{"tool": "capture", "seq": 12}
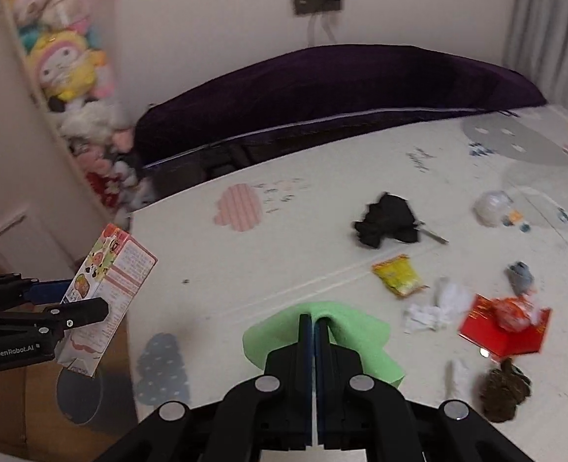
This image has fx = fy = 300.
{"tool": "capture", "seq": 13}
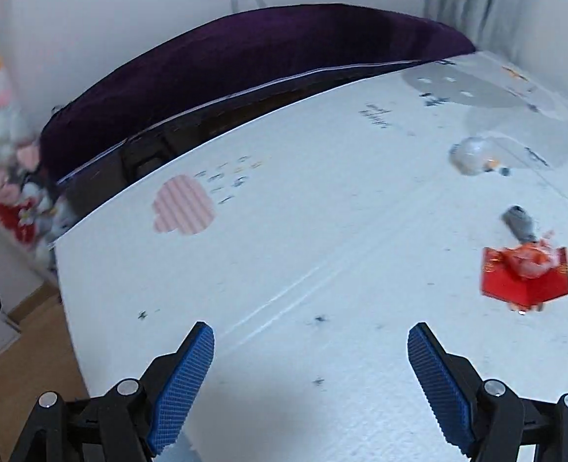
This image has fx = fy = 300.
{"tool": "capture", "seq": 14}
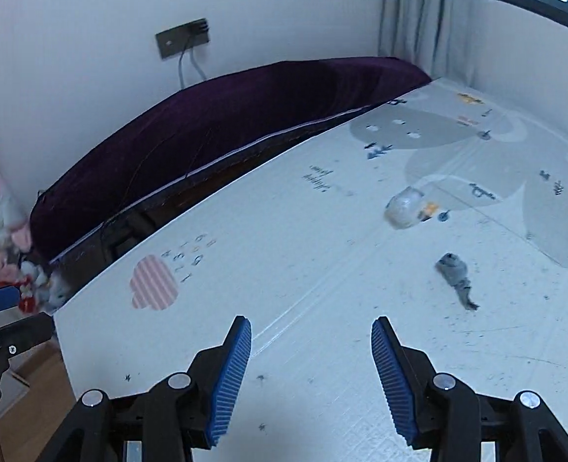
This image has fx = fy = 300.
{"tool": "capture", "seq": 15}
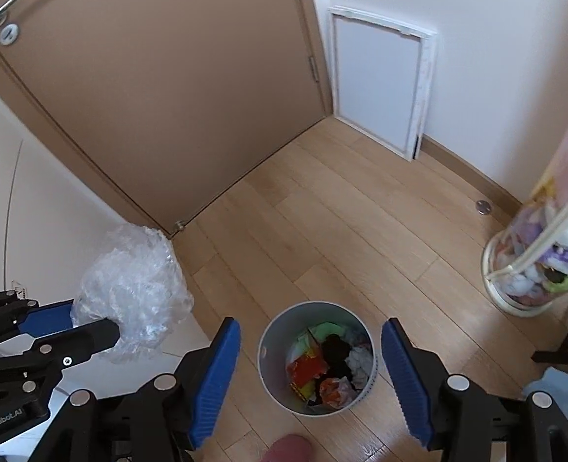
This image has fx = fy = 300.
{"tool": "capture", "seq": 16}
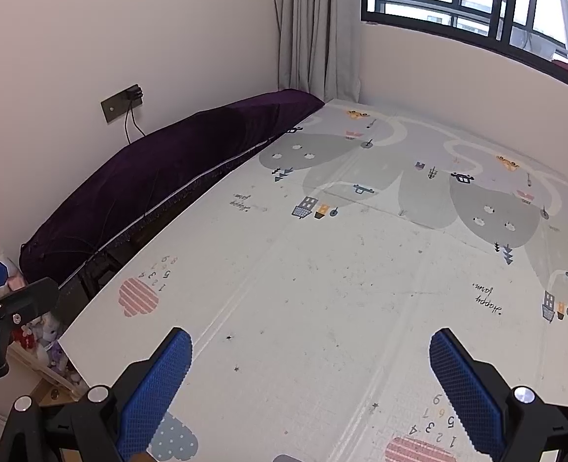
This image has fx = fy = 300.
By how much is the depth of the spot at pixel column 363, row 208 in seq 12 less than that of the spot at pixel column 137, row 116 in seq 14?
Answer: 22.2 centimeters
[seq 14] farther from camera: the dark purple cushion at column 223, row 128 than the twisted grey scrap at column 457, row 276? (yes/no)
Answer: Yes
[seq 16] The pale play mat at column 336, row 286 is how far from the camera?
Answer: Approximately 72.4 centimeters
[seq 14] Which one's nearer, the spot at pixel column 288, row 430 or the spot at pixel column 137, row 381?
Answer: The spot at pixel column 288, row 430
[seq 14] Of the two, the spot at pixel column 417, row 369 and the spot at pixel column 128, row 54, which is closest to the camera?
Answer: The spot at pixel column 417, row 369
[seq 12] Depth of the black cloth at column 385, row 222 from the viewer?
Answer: Approximately 49.2 centimeters
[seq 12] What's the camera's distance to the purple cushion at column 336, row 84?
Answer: Approximately 74.2 centimeters
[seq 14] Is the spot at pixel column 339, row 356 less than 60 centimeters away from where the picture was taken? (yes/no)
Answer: Yes
